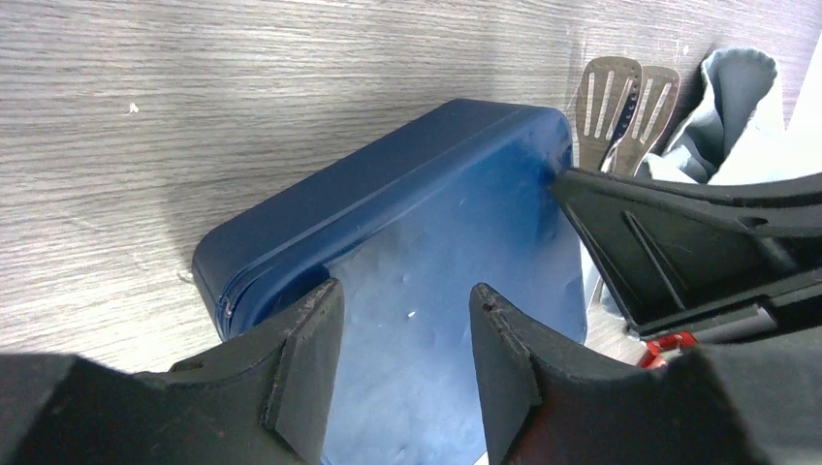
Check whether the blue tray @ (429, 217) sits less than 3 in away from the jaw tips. yes
